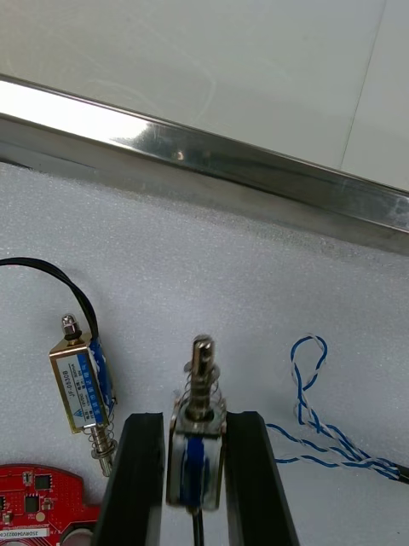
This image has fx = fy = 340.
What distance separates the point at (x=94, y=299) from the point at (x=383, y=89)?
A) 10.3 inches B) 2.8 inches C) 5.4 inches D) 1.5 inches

C) 5.4 inches

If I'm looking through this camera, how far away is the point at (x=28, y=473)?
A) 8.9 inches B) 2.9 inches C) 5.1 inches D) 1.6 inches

C) 5.1 inches

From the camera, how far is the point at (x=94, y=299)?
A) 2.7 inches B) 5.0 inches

B) 5.0 inches

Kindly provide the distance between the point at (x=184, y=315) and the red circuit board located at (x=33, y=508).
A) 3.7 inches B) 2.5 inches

A) 3.7 inches

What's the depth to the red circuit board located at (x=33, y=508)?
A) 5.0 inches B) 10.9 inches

A) 5.0 inches

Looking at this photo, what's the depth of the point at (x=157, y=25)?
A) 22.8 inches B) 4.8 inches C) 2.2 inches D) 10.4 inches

B) 4.8 inches

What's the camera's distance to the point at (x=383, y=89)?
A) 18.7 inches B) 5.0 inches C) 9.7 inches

B) 5.0 inches

